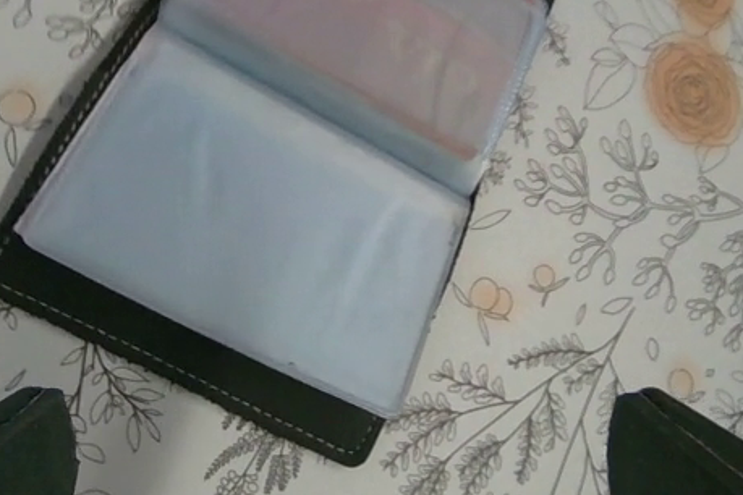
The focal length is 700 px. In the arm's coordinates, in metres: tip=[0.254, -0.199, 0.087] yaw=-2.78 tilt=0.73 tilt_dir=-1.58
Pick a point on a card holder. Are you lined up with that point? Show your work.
Card holder: pixel (245, 295)
Going straight down, the gripper lands at: (246, 391)
Offset right in the picture: about -0.002 m
Offset up in the picture: about 0.023 m
Picture right, in the arm's axes = (cos(yaw), sin(yaw)) = (cos(-2.78), sin(-2.78)) = (-0.935, -0.354)
Picture up, in the arm's axes = (-sin(yaw), cos(yaw)) = (0.354, -0.935)
Move = offset right * picture right + offset up * picture up = -0.002 * (-0.935, -0.354) + 0.023 * (0.354, -0.935) = (0.010, -0.021) m
New position = tip + move = (0.254, -0.199) + (0.010, -0.021) = (0.264, -0.220) m
Length of the move = sqrt(0.010^2 + (-0.021)^2) = 0.023 m
Lined up (within 0.02 m)? 0.023 >= 0.02, so no
